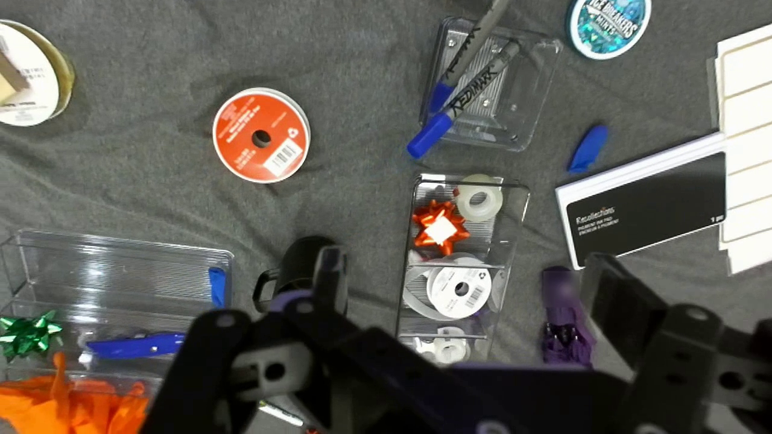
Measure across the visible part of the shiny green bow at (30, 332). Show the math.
Actual size ≈ 4.7 cm
Edges: (28, 317), (33, 354)
Size in pixels = √((33 − 28)² + (354 − 317)²) = 37 px
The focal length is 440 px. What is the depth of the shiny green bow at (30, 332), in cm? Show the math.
Depth = focal length × actual size ÷ size in pixels = 440 × 4.7 ÷ 37 = 55.9 cm
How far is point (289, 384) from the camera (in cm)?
11.4
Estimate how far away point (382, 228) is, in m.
0.557
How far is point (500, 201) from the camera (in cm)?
52.6
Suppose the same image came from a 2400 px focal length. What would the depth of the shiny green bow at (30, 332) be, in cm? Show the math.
Depth = focal length × actual size ÷ size in pixels = 2400 × 4.7 ÷ 37 = 304.9 cm
